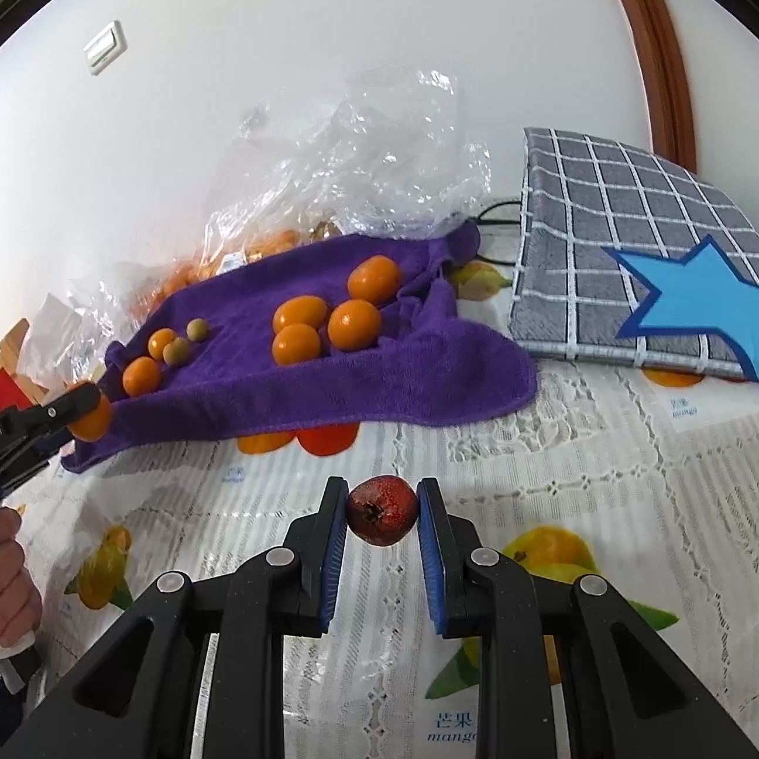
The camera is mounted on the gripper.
- Which direction should the orange at (353, 326) be pushed, toward the camera or away from the camera, so it ends up the same distance from the lens as the small red fruit at (383, 504)?
= toward the camera
- Would the camera flash's light be stronger by the time it reached the blue star at (685, 308) than at the small red fruit at (383, 504)?
= no
- Moving a pointer rightward across the image, is the small red fruit at (383, 504) reached after the blue star at (685, 308)?
= no
- If a robot sorting these two by position mixed up its rule and ordered them right-to-left instead of left-to-right, which comes first, the blue star at (685, 308) or the small red fruit at (383, 504)?
= the blue star
